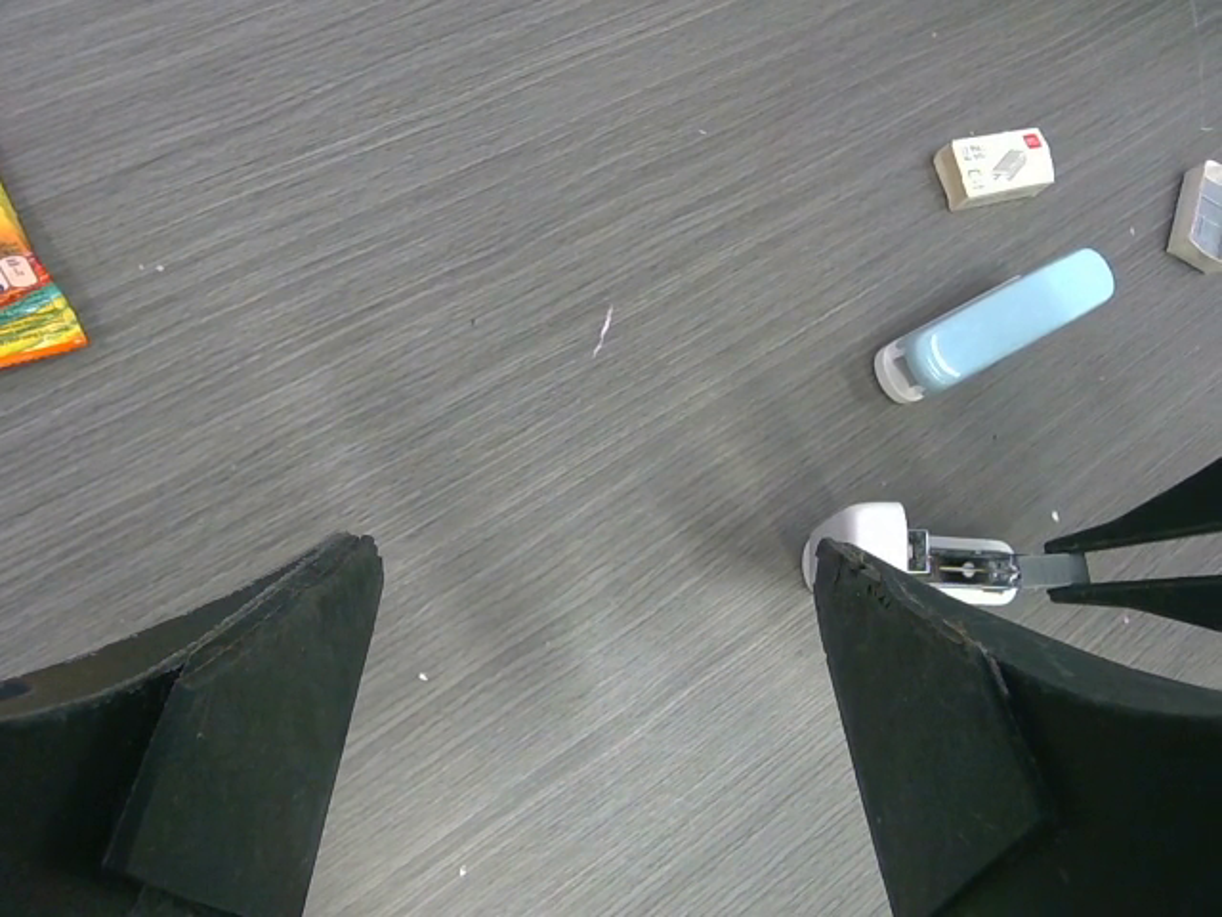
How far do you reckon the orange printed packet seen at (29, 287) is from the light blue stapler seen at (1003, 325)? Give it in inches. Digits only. 14.9
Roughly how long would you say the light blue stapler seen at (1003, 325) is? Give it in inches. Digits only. 4.4
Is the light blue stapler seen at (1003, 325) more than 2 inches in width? no
